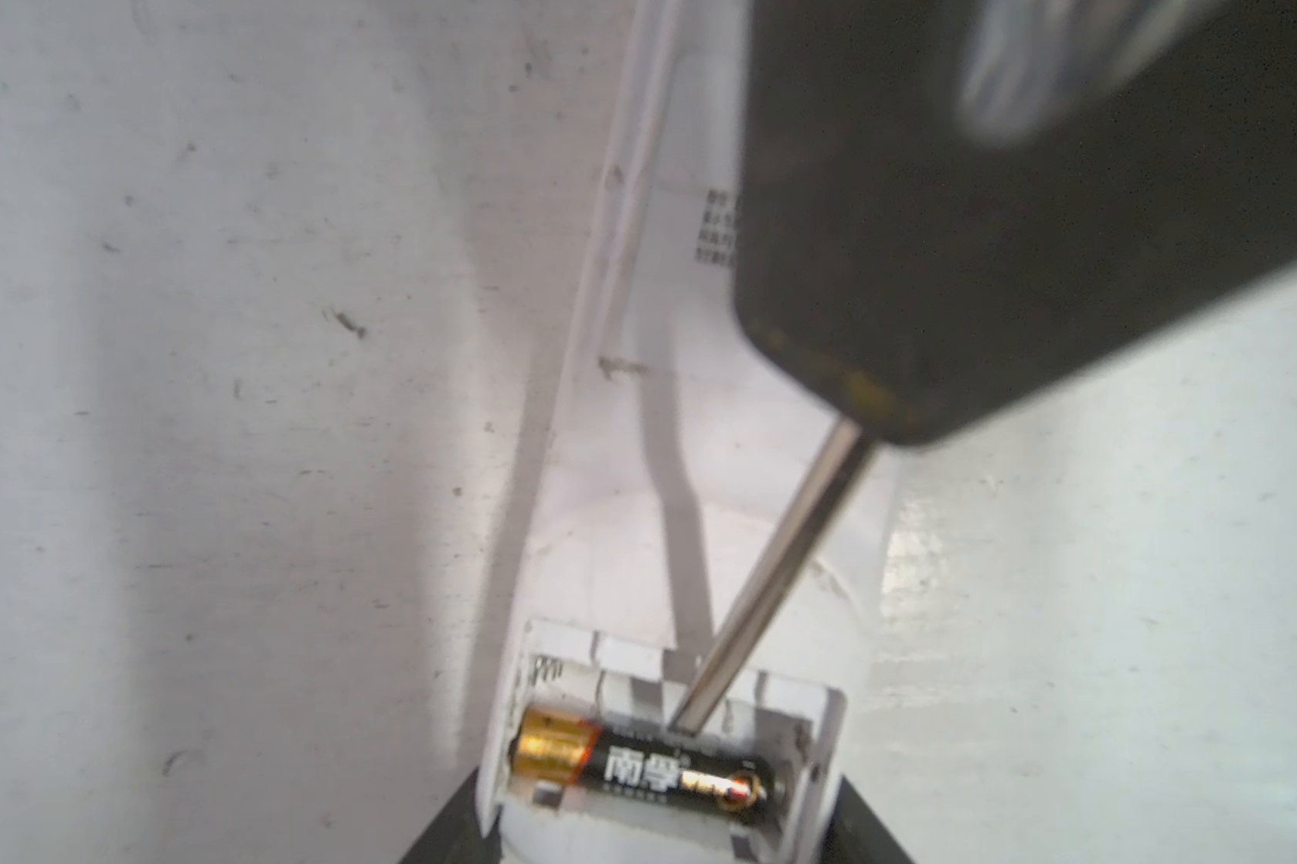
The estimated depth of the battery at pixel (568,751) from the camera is 7.8 cm.
